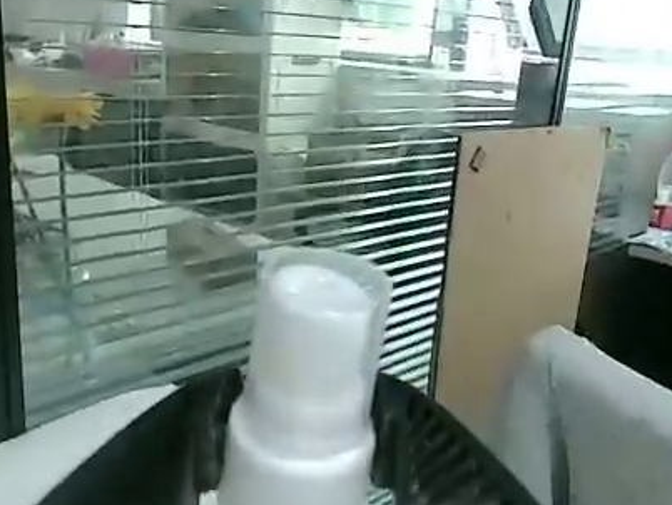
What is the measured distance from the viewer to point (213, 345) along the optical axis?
31.98 inches

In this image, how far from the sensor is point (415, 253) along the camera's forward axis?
1.012m

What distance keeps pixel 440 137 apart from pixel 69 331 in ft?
1.743

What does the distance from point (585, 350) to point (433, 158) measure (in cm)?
55.8

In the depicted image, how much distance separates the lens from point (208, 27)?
701 mm

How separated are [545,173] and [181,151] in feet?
1.810

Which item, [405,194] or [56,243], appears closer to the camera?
[56,243]

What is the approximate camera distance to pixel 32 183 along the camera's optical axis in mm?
629

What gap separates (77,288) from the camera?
27.03 inches

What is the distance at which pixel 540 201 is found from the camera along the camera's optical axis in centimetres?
106.2

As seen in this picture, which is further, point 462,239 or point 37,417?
point 462,239

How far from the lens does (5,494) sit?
0.605 meters

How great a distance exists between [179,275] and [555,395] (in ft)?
1.367

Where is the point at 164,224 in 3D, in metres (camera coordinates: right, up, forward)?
(-0.166, 0.027, 0.730)

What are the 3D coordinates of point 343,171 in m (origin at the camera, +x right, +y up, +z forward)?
(0.009, 0.094, 0.877)

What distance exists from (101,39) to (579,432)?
47.3cm

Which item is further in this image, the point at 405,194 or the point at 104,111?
the point at 405,194

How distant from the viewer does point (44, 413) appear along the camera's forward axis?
0.697 meters

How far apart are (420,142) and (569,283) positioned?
1.267 feet

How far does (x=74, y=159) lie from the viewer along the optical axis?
0.648 metres

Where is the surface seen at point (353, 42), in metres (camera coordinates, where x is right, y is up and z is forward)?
(0.019, 0.230, 0.834)
